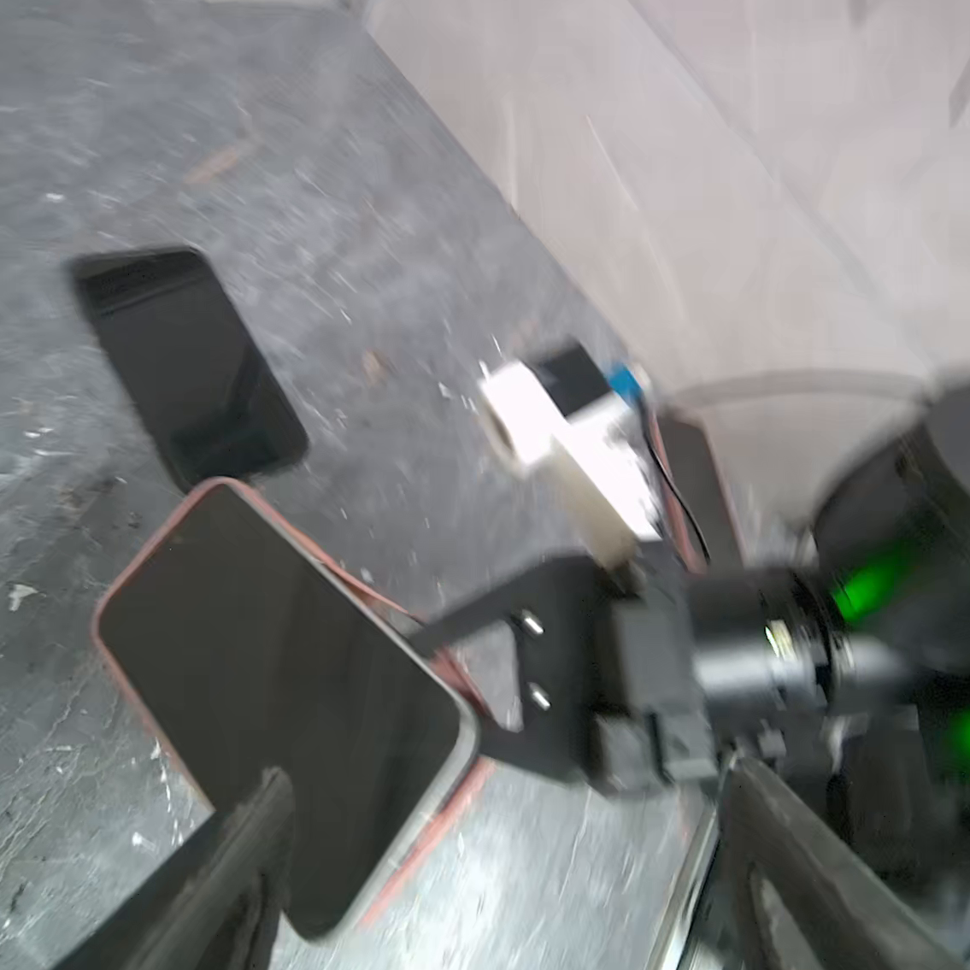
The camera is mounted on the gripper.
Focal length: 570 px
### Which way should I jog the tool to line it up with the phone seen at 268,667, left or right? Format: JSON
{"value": "left"}

